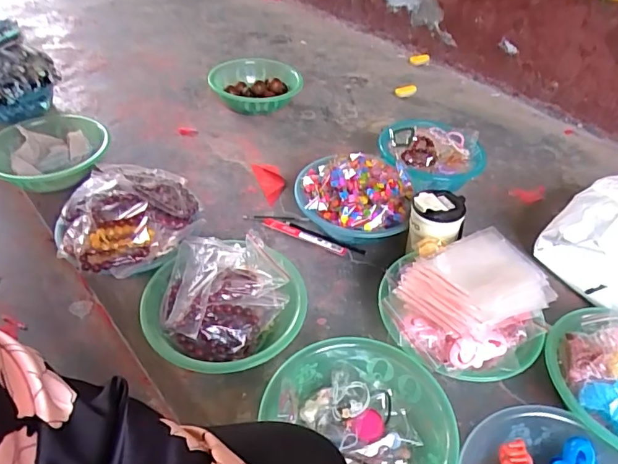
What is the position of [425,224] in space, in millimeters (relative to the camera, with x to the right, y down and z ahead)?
(189, -12, 788)

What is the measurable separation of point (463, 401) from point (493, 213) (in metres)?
0.47

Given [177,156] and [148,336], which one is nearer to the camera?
[148,336]

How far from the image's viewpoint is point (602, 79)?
47.70 inches

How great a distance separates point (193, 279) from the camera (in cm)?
72.8

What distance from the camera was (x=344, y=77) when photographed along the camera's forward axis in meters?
1.49

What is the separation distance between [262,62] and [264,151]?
13.29 inches

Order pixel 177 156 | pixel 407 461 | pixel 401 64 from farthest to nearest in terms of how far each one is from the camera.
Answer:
1. pixel 401 64
2. pixel 177 156
3. pixel 407 461

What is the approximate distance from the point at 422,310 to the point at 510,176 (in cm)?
59.2

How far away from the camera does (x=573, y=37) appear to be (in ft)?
3.94

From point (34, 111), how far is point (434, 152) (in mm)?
1035

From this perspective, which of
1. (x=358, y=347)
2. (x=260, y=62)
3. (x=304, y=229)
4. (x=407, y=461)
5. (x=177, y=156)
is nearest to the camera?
(x=407, y=461)

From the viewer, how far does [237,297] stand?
0.74 metres

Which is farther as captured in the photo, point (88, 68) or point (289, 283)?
point (88, 68)

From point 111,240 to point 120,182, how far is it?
12.2cm

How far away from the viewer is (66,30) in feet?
6.12

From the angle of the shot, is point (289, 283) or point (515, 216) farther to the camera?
point (515, 216)

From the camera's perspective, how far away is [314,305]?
0.81 metres

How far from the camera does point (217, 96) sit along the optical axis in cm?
132.2

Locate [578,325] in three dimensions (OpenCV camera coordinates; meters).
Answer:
(0.405, 0.140, 0.725)

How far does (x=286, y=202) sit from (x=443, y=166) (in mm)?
332

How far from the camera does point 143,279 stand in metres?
0.81

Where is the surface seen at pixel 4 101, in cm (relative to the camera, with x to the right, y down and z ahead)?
(-72.4, -31.0, 116.6)
